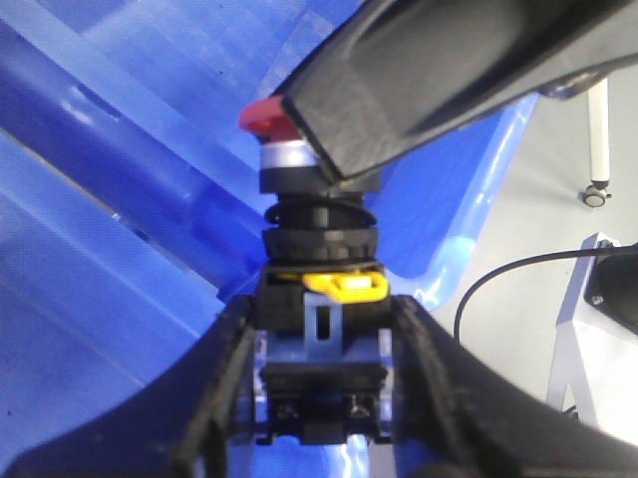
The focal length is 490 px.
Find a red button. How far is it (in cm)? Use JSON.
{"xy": [265, 115], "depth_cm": 11.0}
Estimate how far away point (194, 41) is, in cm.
44.3
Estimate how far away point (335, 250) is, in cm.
11.5
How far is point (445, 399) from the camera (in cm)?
8.0
